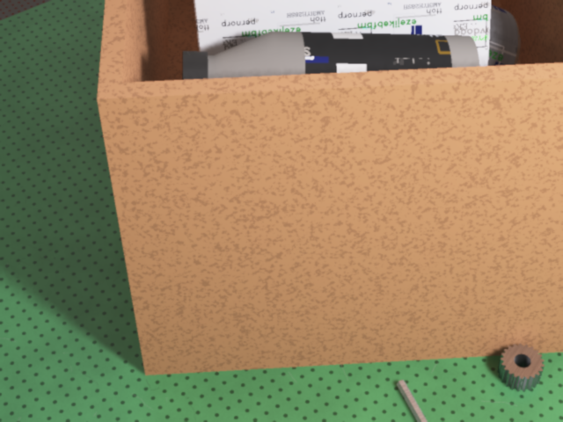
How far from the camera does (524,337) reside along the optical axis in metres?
0.633

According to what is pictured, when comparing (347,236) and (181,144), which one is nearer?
(181,144)

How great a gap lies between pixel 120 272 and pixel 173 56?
0.725ft

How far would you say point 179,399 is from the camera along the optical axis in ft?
2.051

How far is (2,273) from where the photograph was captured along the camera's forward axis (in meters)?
0.692

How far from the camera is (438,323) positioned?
2.027 ft

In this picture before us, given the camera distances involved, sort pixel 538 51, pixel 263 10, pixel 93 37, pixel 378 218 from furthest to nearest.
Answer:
1. pixel 93 37
2. pixel 538 51
3. pixel 263 10
4. pixel 378 218

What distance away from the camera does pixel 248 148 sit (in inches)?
19.85

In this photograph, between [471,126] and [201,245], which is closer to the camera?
[471,126]

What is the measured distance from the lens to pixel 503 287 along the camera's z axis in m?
0.597

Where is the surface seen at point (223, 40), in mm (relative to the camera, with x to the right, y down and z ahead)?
(-33, -96, 591)

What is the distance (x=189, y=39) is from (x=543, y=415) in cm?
41.9

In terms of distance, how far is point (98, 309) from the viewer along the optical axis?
2.202 ft

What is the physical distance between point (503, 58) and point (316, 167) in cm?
23.6

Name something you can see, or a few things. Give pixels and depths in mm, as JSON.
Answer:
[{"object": "gear", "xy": [521, 367], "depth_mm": 623}]

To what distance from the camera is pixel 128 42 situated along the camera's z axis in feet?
1.727

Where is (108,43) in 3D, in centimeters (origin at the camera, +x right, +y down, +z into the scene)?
(-8.3, -8.0, 50.3)

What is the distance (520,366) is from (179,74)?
35.5 cm
